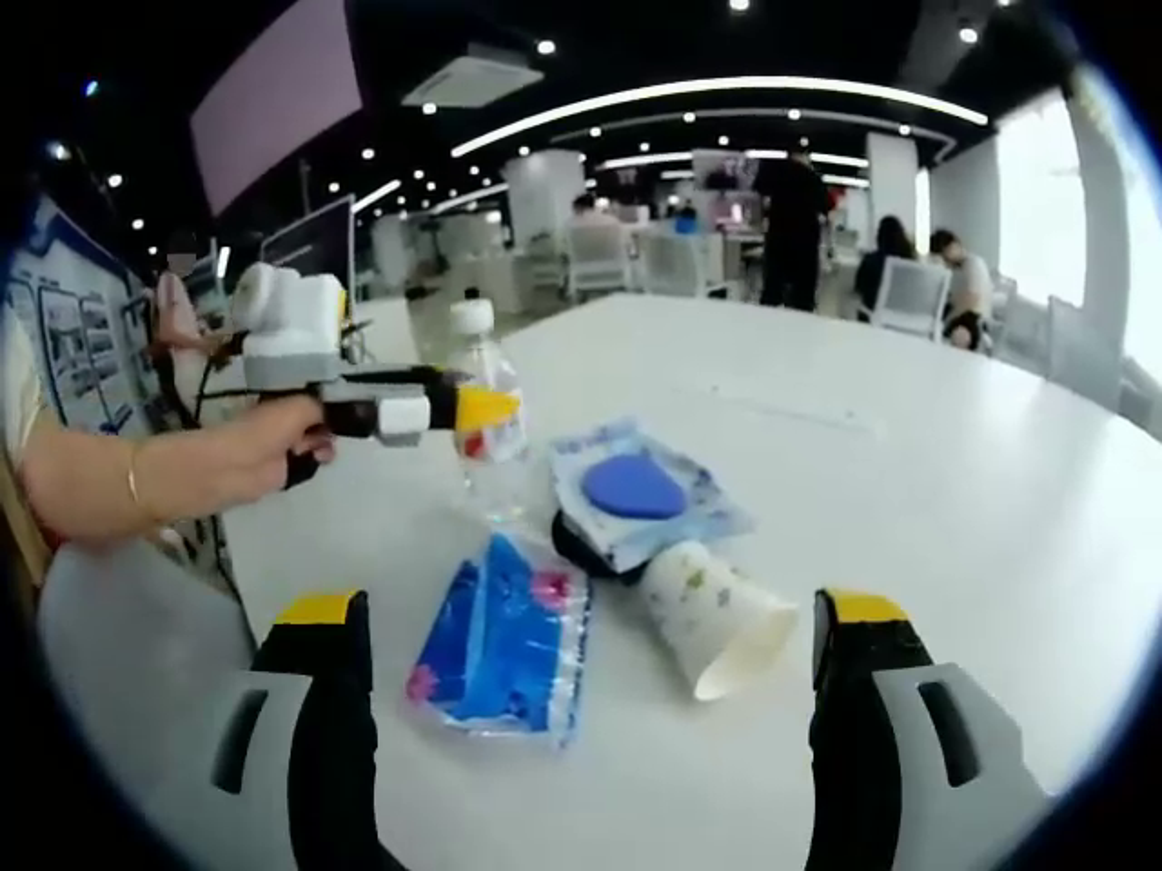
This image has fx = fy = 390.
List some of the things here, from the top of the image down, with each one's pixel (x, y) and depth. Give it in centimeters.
1. white chair: [843, 238]; 393.5 cm
2. white chair: [598, 254]; 272.8 cm
3. white chair: [672, 264]; 231.0 cm
4. clear plastic bottle: [494, 459]; 26.8 cm
5. blue oval object: [623, 485]; 31.4 cm
6. white blue plastic packet: [709, 516]; 25.1 cm
7. black round object: [567, 543]; 28.7 cm
8. white paper cup: [723, 630]; 15.5 cm
9. white blue plastic packet: [503, 652]; 20.1 cm

